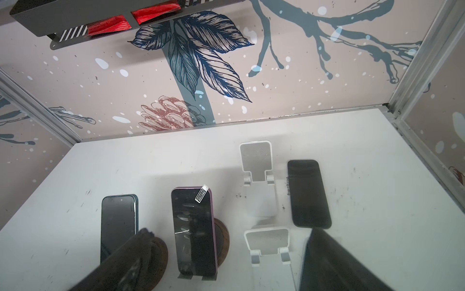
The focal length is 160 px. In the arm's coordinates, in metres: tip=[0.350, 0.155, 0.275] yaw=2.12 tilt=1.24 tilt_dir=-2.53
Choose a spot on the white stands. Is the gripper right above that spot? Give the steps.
White stands: at (267, 242)
Where the gripper would land: (258, 285)
Error right in the image ≈ 0.025 m
Error up in the image ≈ 0.042 m
Image right, in the arm's axes = (cos(yaw), sin(yaw)) = (cos(2.12), sin(2.12)) = (-0.522, 0.853)
Image up, in the arm's axes = (-sin(yaw), cos(yaw)) = (-0.853, -0.522)
Move = error right × image right + error up × image up = 0.025 × (-0.522, 0.853) + 0.042 × (-0.853, -0.522) = (-0.049, -0.001) m
New position = tip + move = (0.350, 0.155) + (-0.049, -0.001) = (0.301, 0.154) m
Distance to move = √((-0.049)² + (-0.001)²) = 0.049 m
Lined up (within 0.02 m)? 0.049 ≥ 0.02, so no
